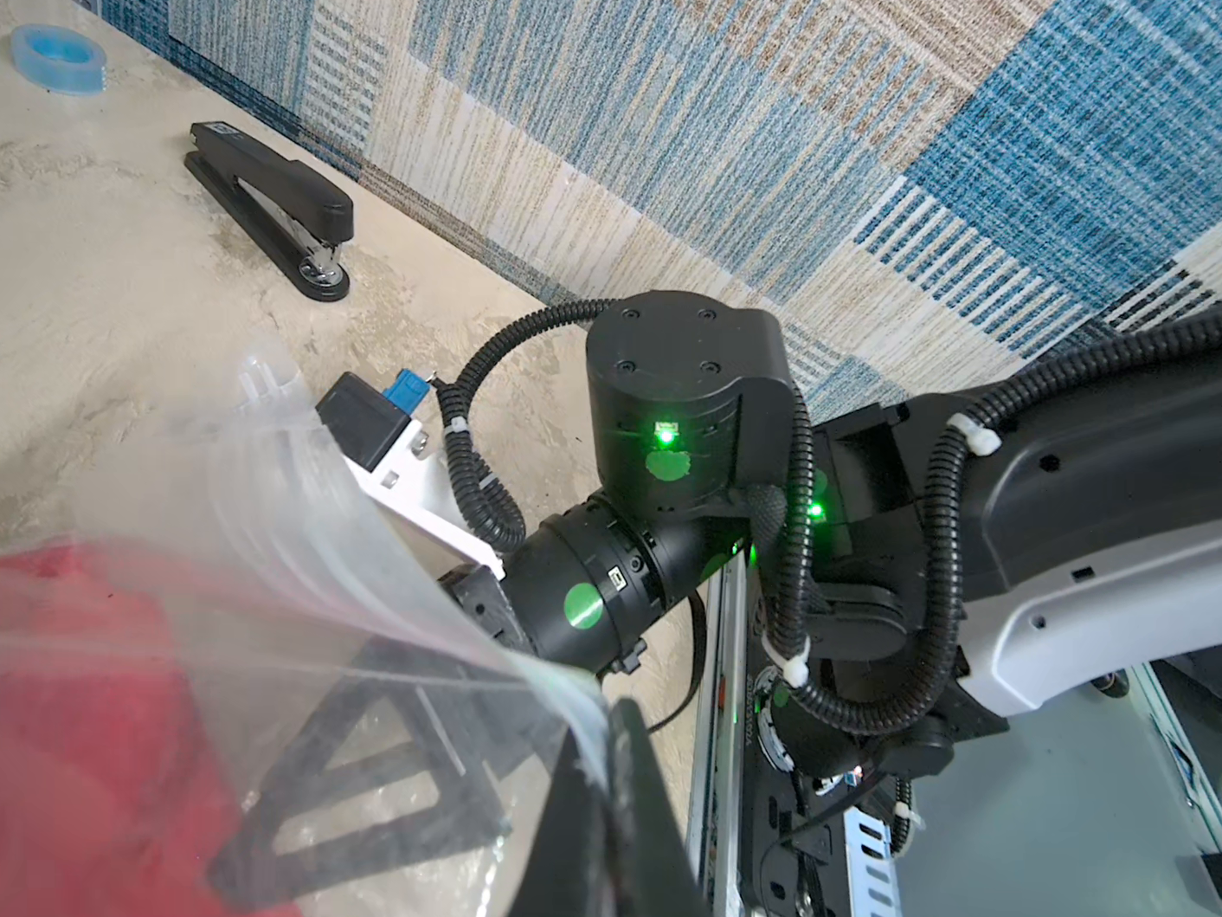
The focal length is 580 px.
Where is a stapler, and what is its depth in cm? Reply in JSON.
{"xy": [234, 165], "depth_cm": 42.3}
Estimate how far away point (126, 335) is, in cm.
34.3
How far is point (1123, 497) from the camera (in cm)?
17.1
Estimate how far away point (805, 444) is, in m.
0.19
